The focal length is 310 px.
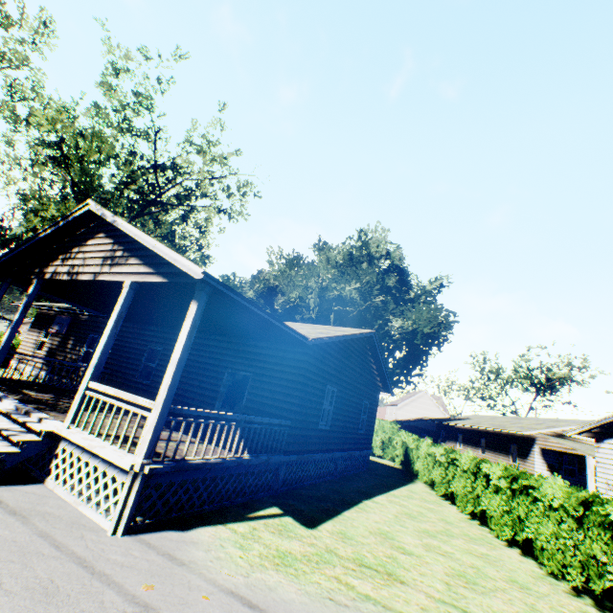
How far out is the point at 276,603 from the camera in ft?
14.0

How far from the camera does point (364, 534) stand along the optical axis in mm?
7613

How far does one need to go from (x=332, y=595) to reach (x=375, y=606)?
0.69 metres

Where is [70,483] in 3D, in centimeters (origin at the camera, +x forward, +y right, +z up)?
(591, -455, -341)

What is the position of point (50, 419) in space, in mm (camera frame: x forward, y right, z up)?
(6867, -5741, -2522)

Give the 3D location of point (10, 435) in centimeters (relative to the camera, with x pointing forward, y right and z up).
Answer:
(608, -588, -256)

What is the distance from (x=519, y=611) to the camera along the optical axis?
18.7ft

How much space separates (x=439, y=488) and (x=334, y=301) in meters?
21.2

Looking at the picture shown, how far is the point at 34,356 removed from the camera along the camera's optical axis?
39.2ft

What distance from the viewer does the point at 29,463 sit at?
673 centimetres

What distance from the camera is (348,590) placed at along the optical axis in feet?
16.5

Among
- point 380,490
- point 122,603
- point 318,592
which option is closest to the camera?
point 122,603

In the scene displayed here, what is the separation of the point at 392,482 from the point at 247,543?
1208 centimetres

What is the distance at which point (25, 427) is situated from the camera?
7086 mm

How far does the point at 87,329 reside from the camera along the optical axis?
16703 millimetres

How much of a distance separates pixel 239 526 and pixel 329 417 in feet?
20.5

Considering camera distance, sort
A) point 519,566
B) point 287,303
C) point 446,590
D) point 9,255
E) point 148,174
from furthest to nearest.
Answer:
point 287,303, point 148,174, point 9,255, point 519,566, point 446,590

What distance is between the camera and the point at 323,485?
38.0 feet

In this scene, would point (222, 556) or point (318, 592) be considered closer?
point (318, 592)

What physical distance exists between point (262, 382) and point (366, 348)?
6.95 m

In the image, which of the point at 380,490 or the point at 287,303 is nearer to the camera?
the point at 380,490

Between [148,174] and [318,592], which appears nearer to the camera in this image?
[318,592]

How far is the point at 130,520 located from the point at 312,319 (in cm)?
3123
